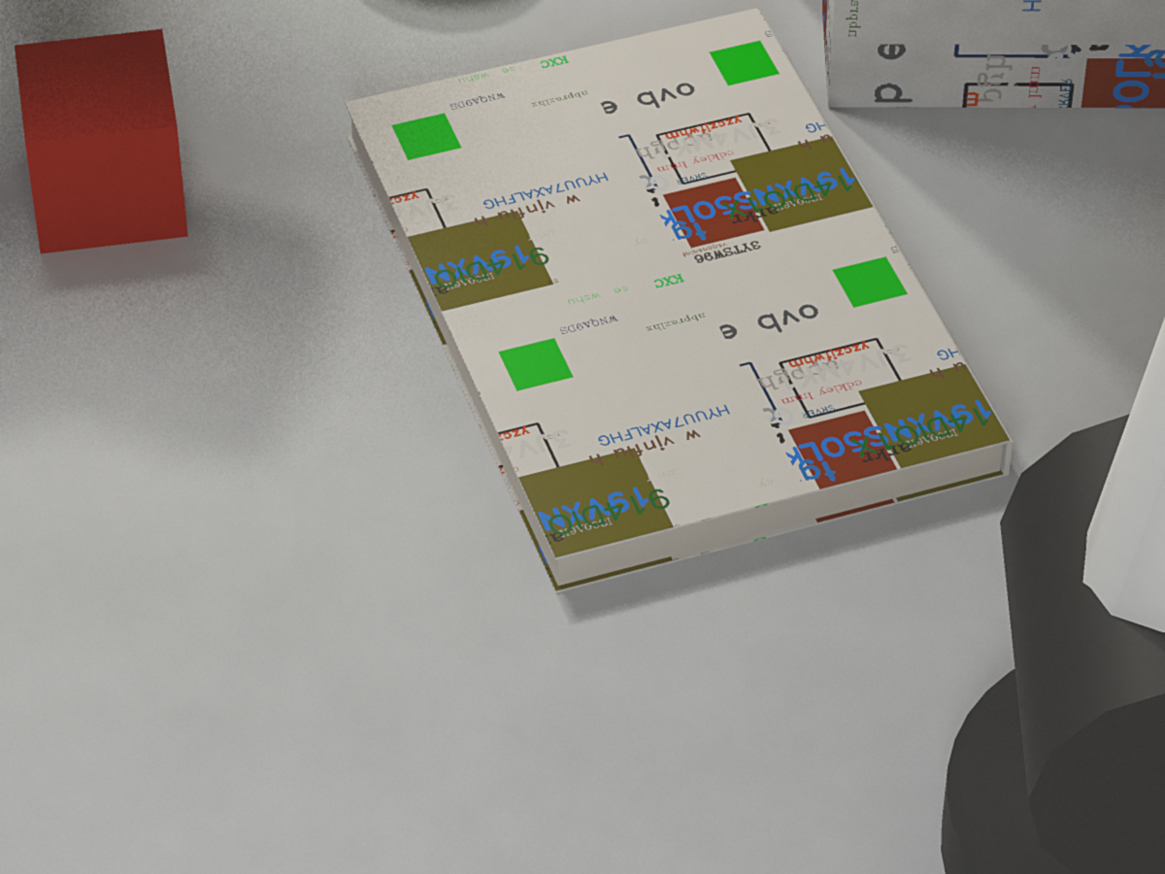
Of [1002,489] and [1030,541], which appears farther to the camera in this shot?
[1002,489]

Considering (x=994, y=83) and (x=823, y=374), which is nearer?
(x=823, y=374)

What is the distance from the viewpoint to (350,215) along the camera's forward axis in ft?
4.625

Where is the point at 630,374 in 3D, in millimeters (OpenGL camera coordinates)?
(16, 21, -1330)

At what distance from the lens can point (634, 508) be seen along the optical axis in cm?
128.8

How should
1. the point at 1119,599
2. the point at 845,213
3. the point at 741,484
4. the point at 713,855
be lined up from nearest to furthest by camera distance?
1. the point at 1119,599
2. the point at 713,855
3. the point at 741,484
4. the point at 845,213

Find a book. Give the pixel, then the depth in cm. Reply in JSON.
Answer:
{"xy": [670, 298], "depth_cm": 135.6}

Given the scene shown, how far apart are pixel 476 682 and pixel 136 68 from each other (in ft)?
0.893

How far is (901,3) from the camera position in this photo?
141.3 centimetres

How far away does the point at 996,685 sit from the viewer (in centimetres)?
121.6

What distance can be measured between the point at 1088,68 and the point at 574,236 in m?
0.206

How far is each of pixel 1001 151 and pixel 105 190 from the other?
324 millimetres

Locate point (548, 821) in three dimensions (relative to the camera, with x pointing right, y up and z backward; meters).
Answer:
(-0.011, -0.119, -1.220)

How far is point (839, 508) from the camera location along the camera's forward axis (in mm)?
1307

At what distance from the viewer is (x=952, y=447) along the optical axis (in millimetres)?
1307

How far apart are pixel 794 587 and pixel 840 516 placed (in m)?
0.035

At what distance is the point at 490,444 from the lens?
4.364 ft

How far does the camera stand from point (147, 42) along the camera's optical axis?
139.5 centimetres
